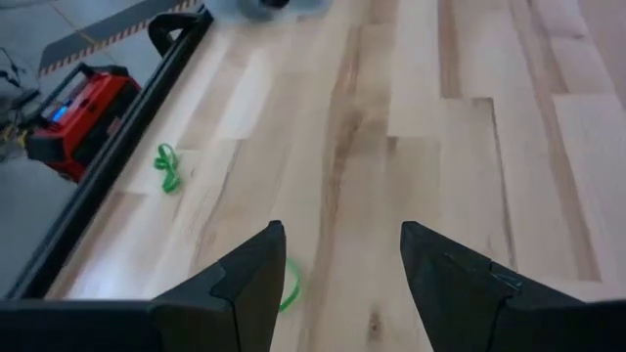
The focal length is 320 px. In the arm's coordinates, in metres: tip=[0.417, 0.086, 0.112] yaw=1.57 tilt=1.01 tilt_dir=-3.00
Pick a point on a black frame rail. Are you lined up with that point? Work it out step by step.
Black frame rail: pixel (35, 280)
Where the gripper would land if it went straight down: (373, 317)
Offset right in the image ≈ -0.278 m
Offset up in the image ≈ 0.041 m
Image right, in the arm's axes = (cos(yaw), sin(yaw)) = (cos(1.57), sin(1.57)) = (0.001, 1.000)
Image up, in the arm's axes = (-sin(yaw), cos(yaw)) = (-1.000, 0.001)
Move = offset right * image right + offset up * image up = -0.278 * (0.001, 1.000) + 0.041 * (-1.000, 0.001) = (-0.041, -0.278) m
New position = tip + move = (0.417, 0.086) + (-0.041, -0.278) = (0.376, -0.192) m
Length of the move = sqrt((-0.041)^2 + (-0.278)^2) = 0.281 m
Lined up (within 0.02 m)? 0.281 >= 0.02, so no
